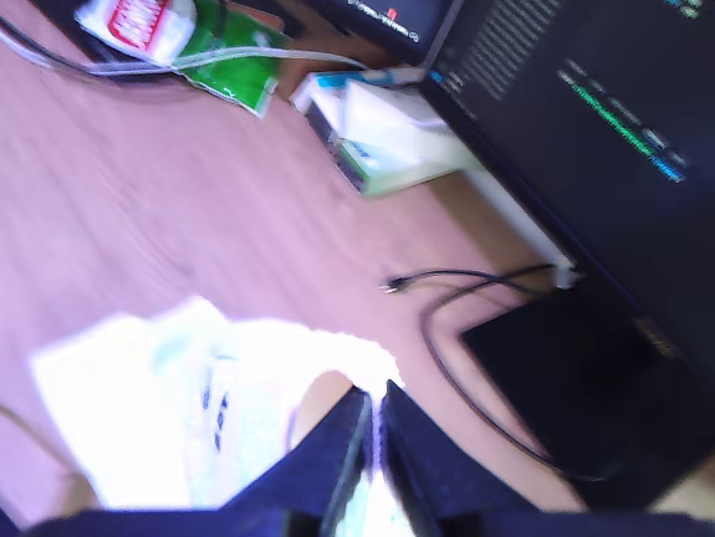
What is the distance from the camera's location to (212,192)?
48.6 cm

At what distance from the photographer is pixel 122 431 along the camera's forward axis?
0.340m

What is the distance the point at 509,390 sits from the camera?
0.441 meters

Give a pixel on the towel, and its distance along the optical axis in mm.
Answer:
(147, 400), 357 mm

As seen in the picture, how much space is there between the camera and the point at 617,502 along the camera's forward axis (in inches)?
16.01

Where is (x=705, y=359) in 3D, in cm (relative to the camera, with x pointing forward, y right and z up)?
(34.7, 21.7, -5.7)

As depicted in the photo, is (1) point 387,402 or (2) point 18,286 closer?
(1) point 387,402

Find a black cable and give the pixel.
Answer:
(428, 328)

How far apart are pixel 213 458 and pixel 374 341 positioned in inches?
5.91

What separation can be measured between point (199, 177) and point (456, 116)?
0.224 meters

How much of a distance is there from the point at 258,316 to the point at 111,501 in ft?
0.509

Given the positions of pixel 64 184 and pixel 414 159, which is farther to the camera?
pixel 414 159

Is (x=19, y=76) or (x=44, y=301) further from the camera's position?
(x=19, y=76)

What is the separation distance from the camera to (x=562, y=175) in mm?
396

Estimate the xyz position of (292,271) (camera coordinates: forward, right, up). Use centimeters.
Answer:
(45.8, -5.3, -0.3)

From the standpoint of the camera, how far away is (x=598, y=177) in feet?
1.231

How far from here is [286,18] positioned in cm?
65.7

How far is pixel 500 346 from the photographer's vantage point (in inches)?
18.41

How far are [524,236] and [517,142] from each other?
0.182 m
